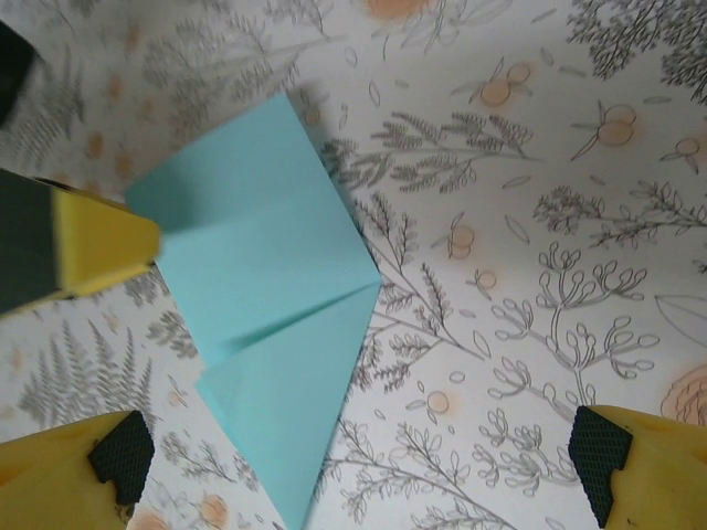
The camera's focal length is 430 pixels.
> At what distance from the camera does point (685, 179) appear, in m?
0.144 metres
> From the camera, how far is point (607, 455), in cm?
8.2 centimetres
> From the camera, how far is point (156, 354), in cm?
26.1 centimetres
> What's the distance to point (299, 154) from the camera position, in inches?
8.0 inches
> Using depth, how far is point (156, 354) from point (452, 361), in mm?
182 millimetres
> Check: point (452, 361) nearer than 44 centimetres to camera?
yep
